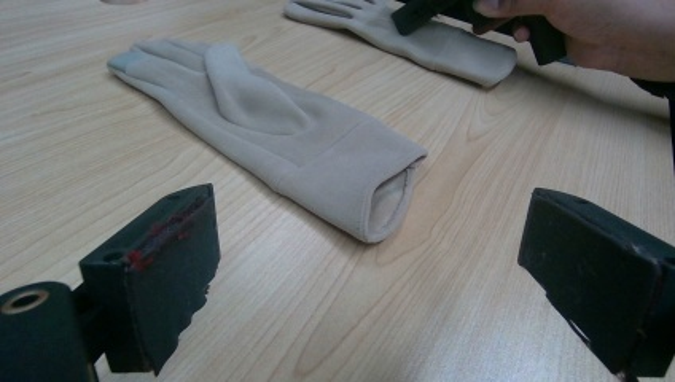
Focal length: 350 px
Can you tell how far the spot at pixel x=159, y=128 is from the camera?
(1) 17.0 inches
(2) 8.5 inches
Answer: (2)
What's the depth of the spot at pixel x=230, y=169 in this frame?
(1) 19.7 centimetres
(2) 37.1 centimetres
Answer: (1)
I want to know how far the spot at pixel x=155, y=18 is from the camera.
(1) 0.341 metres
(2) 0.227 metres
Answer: (1)
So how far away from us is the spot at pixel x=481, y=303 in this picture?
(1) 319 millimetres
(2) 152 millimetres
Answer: (2)
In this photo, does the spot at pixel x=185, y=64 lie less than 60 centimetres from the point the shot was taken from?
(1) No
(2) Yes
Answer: (2)
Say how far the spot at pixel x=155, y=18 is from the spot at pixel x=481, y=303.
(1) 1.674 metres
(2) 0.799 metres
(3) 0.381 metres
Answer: (3)
